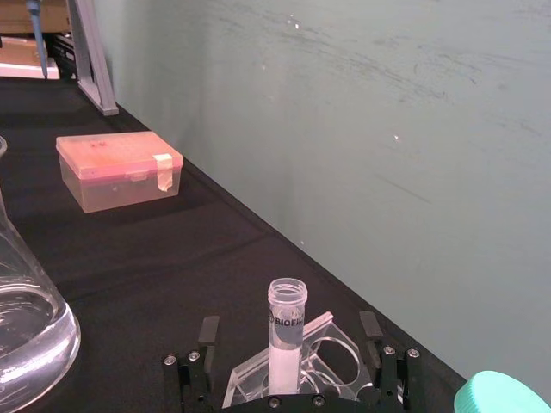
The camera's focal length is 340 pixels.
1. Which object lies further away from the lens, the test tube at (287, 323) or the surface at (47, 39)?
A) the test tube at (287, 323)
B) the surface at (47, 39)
B
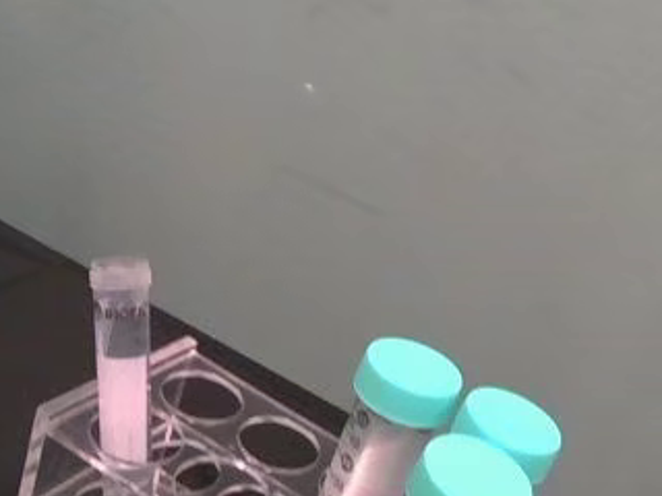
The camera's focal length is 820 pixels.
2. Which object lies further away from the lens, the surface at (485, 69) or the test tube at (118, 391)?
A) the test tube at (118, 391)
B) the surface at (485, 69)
B
